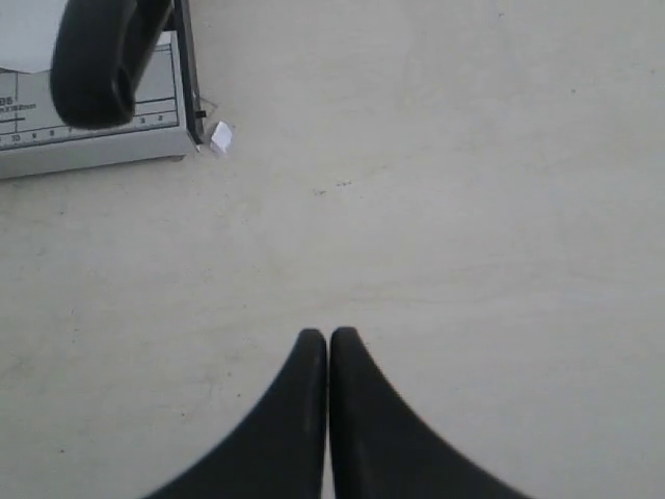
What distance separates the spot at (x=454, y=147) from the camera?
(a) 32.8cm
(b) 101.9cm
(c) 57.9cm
(a) 32.8cm
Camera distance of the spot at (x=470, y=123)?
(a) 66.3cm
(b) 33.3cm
(b) 33.3cm
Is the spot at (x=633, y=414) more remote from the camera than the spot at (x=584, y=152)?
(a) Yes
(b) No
(b) No
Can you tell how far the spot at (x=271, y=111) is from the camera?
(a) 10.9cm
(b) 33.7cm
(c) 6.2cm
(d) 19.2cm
(b) 33.7cm
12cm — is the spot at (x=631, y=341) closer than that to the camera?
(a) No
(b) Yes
(a) No
